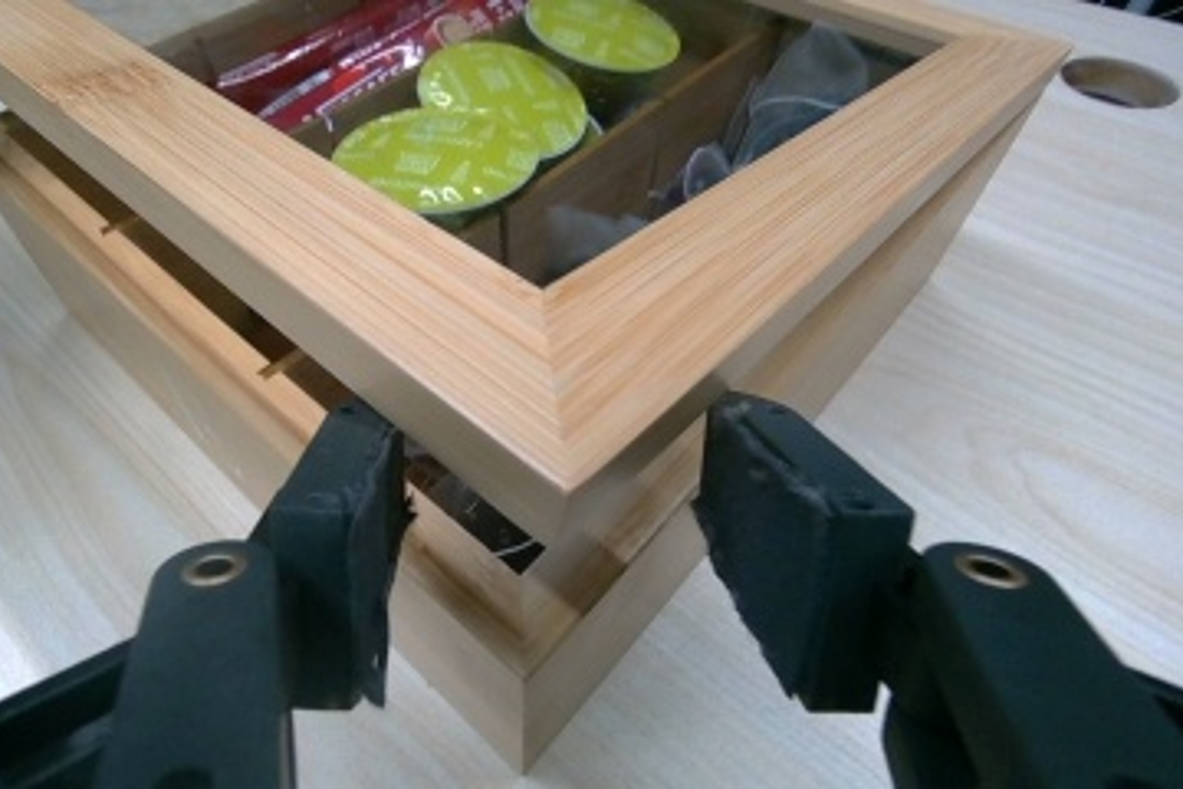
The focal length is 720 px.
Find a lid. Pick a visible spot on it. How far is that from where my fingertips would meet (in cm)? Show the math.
Where the fingertips would meet: at (548, 435), depth ≈ 11.2 cm
Lid: at (484, 77), depth ≈ 22.1 cm
Ahead = object depth - fingertip depth = 22.1 - 11.2 = 10.9 cm
Right of the fingertips ≈ -1.1 cm
Down from the fingertips ≈ -10.4 cm
Total distance = √(ahead² + right² + down²) = √(10.9² + (-1.1)² + (-10.4)²) = 15.1 cm
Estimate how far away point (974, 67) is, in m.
0.18
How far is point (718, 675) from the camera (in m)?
0.18
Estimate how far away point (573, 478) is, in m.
0.07
